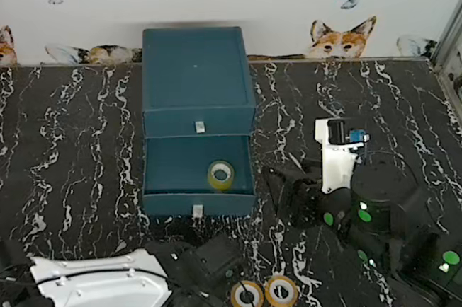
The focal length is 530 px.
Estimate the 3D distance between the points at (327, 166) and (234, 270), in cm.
18.7
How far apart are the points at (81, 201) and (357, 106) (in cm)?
62.7
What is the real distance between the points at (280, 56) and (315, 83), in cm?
12.2
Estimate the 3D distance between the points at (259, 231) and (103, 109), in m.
0.428
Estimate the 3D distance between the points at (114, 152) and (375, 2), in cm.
65.3
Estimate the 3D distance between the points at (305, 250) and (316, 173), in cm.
33.6
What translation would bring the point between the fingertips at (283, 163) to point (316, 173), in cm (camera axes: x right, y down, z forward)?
2.0, 0.3, -9.4
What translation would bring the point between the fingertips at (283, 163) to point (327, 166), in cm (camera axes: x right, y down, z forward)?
3.3, -0.7, -10.0
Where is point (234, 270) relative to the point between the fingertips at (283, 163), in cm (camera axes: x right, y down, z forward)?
-7.5, 13.7, -4.8
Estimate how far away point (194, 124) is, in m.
0.890
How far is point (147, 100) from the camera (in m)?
0.877
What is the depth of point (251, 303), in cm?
87.9
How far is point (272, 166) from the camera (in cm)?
71.3
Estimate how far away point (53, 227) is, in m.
0.982
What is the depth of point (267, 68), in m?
1.234
